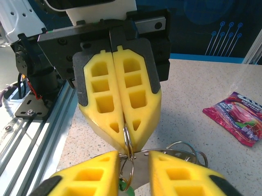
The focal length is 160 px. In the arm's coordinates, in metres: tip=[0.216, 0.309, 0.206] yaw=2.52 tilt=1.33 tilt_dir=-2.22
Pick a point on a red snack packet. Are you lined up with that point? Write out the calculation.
Red snack packet: pixel (241, 118)
Where the gripper would land, going straight down: (134, 159)
Gap right in the image: about 0.275 m
Gap up in the image: about 0.208 m
Image right, in the arm's axes = (cos(yaw), sin(yaw)) = (cos(2.52), sin(2.52)) = (-0.813, 0.582)
Image up, in the arm's axes = (-sin(yaw), cos(yaw)) = (-0.582, -0.813)
Move = gap right * image right + gap up * image up = 0.275 * (-0.813, 0.582) + 0.208 * (-0.582, -0.813) = (-0.345, -0.009) m
Goal = tip + move = (0.216, 0.309) + (-0.345, -0.009) = (-0.129, 0.300) m
Length of the move = sqrt((-0.345)^2 + (-0.009)^2) = 0.345 m
Lined up (within 0.02 m)? 0.345 >= 0.02, so no
